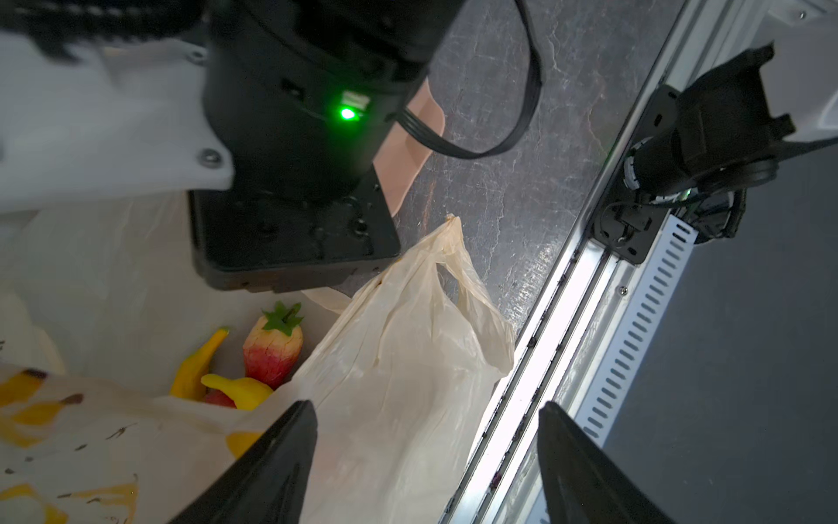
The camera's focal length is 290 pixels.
Looking at the image, how far left or right of the fingertips is the plump strawberry @ (272, 348)?
A) 14.1 centimeters to the left
B) 14.1 centimeters to the right
A
How much farther forward along the gripper's axis is the plump strawberry @ (272, 348) than the fingertips?
A) 14.9 centimeters
B) 57.0 centimeters
C) 29.2 centimeters
A
